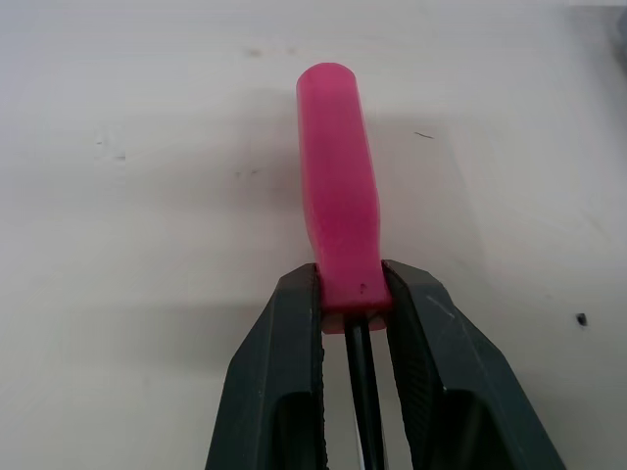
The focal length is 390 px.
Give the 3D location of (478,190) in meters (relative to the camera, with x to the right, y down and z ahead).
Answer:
(0.058, -0.016, 0.136)

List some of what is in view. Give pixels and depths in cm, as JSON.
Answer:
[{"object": "pink-handled screwdriver", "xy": [341, 211], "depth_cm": 9.6}]

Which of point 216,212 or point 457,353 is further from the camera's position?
point 216,212

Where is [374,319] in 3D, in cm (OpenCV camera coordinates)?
(1.3, 1.9, 8.7)

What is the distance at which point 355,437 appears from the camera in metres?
0.092

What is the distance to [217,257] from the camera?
0.393 feet

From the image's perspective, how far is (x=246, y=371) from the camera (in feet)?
0.206

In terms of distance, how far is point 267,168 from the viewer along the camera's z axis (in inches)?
5.38

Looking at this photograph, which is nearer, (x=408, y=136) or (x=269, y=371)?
(x=269, y=371)

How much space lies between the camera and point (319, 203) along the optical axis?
0.318 ft

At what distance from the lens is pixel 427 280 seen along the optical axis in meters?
0.079

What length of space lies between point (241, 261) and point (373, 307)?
51 millimetres

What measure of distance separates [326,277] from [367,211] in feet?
0.067

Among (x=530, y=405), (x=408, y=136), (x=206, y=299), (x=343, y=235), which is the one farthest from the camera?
(x=408, y=136)

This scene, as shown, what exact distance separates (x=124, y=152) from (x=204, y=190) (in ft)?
0.119

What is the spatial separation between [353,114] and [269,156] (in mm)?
40

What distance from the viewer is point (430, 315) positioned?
0.070 meters

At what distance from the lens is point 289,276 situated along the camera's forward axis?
0.087 meters
